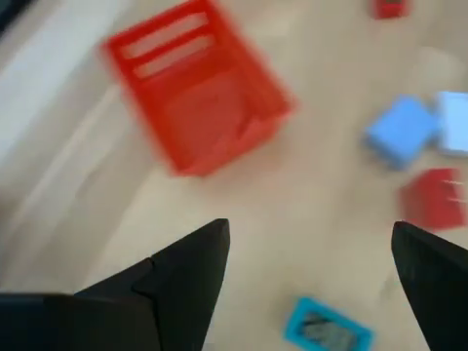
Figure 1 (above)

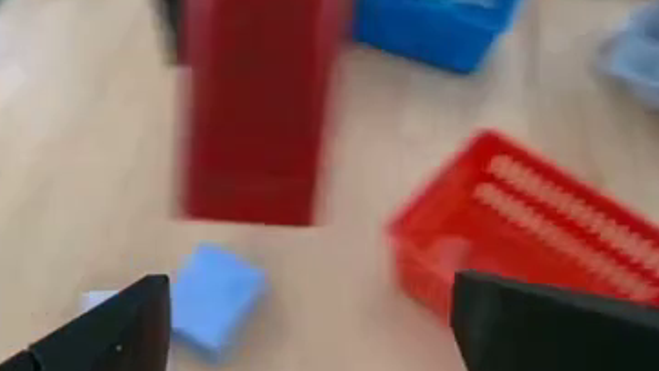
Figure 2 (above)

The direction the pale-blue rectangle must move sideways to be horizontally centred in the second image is right.
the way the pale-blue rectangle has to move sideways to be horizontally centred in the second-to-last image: left.
